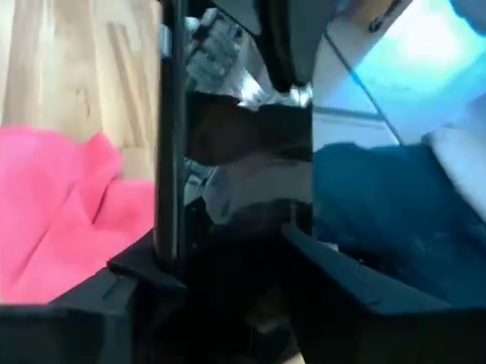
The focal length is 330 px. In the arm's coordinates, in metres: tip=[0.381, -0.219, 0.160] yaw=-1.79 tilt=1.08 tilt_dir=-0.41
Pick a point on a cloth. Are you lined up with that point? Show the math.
Cloth: pixel (42, 212)
Going straight down, the gripper lands at: (225, 242)
Error right in the image ≈ -0.088 m
Error up in the image ≈ 0.096 m
Image right, in the arm's axes = (cos(yaw), sin(yaw)) = (cos(-1.79), sin(-1.79)) = (-0.217, -0.976)
Image up, in the arm's axes = (-sin(yaw), cos(yaw)) = (0.976, -0.217)
Move = error right × image right + error up × image up = -0.088 × (-0.217, -0.976) + 0.096 × (0.976, -0.217) = (0.113, 0.065) m
Goal = tip + move = (0.381, -0.219) + (0.113, 0.065) = (0.494, -0.154) m
Length of the move = √(0.113² + 0.065²) = 0.130 m
Lined up (within 0.02 m)? 0.130 ≥ 0.02, so no
